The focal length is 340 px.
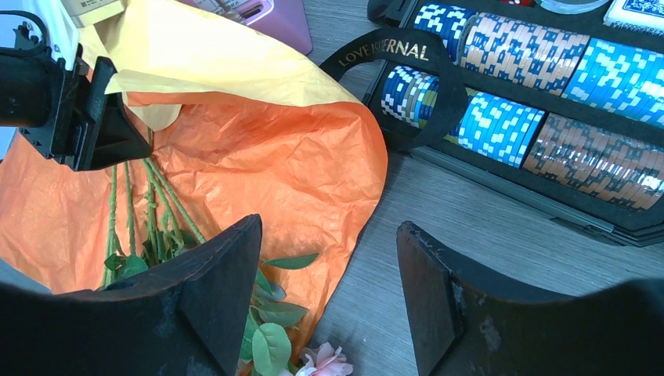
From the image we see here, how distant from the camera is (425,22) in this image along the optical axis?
0.24m

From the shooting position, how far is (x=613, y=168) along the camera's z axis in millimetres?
190

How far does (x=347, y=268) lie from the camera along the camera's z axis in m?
0.30

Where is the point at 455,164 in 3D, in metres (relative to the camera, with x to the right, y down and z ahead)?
(0.084, -0.017, 0.235)

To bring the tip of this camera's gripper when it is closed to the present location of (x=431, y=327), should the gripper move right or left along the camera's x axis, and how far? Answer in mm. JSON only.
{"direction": "right", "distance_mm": 32}

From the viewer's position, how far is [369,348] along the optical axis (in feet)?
0.94

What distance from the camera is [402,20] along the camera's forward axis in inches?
10.29

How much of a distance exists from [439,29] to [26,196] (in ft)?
1.89

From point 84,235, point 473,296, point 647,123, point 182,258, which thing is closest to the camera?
point 473,296

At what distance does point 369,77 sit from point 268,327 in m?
0.24

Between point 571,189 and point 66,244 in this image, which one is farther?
point 66,244

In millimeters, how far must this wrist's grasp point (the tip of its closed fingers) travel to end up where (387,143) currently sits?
133

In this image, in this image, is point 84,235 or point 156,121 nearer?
point 156,121

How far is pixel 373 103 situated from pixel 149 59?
0.16m

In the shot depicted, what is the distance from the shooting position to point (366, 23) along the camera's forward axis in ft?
1.09

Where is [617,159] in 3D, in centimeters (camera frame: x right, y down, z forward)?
(16.0, -1.7, 18.9)

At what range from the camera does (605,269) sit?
0.24 m

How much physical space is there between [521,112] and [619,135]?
5.4 centimetres

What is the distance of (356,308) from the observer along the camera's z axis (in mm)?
296

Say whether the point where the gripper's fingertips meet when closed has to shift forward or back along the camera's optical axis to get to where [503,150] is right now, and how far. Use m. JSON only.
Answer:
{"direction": "forward", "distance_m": 0.067}

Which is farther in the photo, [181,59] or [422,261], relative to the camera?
[181,59]

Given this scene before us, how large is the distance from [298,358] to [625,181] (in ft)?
0.90

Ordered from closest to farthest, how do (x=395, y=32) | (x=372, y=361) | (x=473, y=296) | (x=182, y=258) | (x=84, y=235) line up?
(x=473, y=296), (x=182, y=258), (x=395, y=32), (x=372, y=361), (x=84, y=235)

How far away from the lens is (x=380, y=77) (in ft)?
0.86

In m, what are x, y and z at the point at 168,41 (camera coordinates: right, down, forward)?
(-0.115, -0.103, 0.234)

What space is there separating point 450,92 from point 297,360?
10.02 inches

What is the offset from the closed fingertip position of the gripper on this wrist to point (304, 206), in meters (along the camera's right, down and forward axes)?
(-0.024, 0.000, 0.171)
